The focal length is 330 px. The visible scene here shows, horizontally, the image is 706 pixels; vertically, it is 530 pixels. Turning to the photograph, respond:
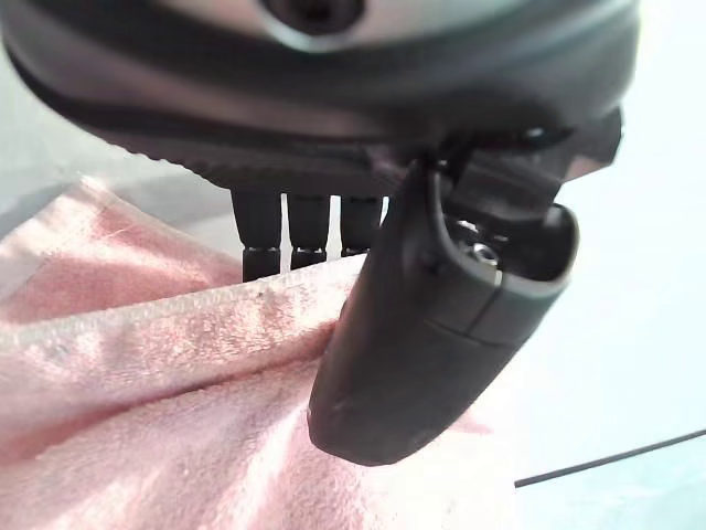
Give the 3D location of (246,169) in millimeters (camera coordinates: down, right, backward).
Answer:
(-23, -23, -72)

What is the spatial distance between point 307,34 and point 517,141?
0.04 metres

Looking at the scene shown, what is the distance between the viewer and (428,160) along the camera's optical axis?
0.197 feet

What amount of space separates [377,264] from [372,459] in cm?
5.6

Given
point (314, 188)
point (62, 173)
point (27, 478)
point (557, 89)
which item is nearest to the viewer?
point (557, 89)

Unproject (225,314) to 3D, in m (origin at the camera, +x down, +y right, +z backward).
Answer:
(0.013, -0.042, -0.111)

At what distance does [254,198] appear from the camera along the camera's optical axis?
0.11 m

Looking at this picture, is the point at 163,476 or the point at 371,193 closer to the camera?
the point at 371,193

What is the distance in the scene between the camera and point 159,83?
48 mm

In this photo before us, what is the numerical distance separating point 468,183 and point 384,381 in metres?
0.04

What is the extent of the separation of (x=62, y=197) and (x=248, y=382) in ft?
0.47

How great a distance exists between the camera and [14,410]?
114 mm

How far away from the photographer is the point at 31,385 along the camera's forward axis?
0.11 metres

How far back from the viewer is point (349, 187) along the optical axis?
7.9cm

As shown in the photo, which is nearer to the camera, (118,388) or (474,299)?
(474,299)

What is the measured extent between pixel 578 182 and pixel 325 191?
21.3 cm

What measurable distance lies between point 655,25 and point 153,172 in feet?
1.17

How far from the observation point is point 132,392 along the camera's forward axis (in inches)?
4.57

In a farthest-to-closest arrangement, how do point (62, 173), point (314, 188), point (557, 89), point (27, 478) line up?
point (62, 173)
point (27, 478)
point (314, 188)
point (557, 89)

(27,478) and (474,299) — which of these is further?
(27,478)

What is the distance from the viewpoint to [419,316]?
60 mm

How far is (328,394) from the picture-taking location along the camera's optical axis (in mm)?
84

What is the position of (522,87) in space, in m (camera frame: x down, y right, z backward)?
(-0.028, 0.026, -0.050)
